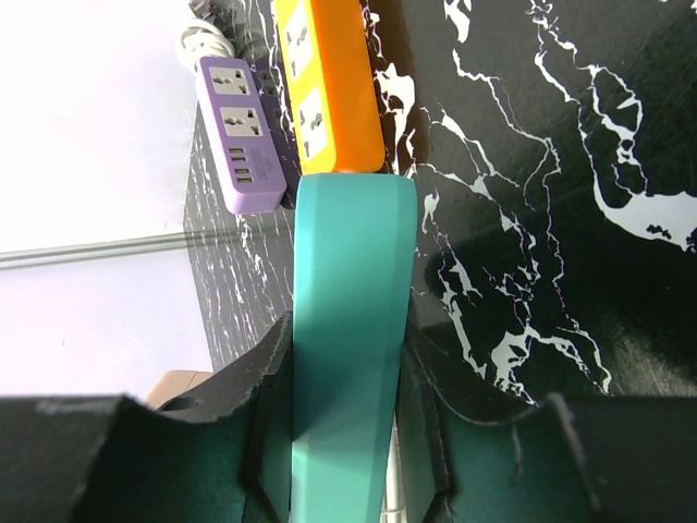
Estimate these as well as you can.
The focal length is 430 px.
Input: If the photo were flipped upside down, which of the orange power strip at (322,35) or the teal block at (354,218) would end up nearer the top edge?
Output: the teal block
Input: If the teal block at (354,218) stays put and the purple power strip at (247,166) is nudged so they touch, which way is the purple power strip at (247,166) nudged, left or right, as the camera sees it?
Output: right
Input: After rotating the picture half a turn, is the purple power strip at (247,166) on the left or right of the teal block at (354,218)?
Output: right
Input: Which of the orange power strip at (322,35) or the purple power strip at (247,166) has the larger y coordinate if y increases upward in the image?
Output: the orange power strip
